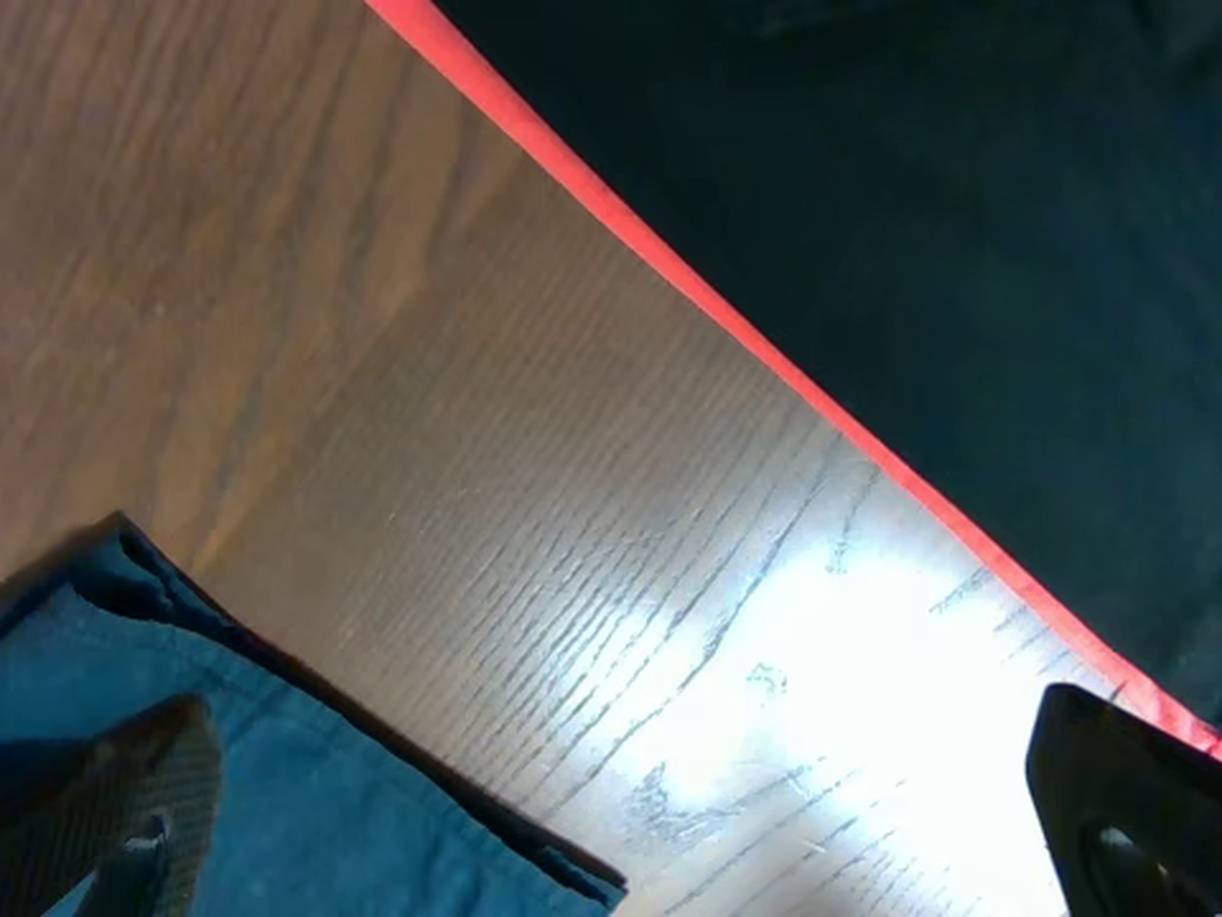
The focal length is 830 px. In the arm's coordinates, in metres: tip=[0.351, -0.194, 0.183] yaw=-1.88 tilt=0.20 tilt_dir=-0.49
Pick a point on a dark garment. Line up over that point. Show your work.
Dark garment: at (1062, 215)
Where the gripper would land: (598, 428)
Offset right in the image: about 0.147 m
Offset up in the image: about 0.072 m
Image right, in the arm's axes = (cos(yaw), sin(yaw)) = (cos(-1.88), sin(-1.88)) = (-0.304, -0.953)
Image up, in the arm's axes = (-sin(yaw), cos(yaw)) = (0.953, -0.304)
Move = offset right * image right + offset up * image up = 0.147 * (-0.304, -0.953) + 0.072 * (0.953, -0.304) = (0.024, -0.162) m
Goal = tip + move = (0.351, -0.194) + (0.024, -0.162) = (0.375, -0.356) m
Length of the move = sqrt(0.024^2 + (-0.162)^2) = 0.164 m
Lined up before the move (within 0.02 m)? 0.164 >= 0.02, so no
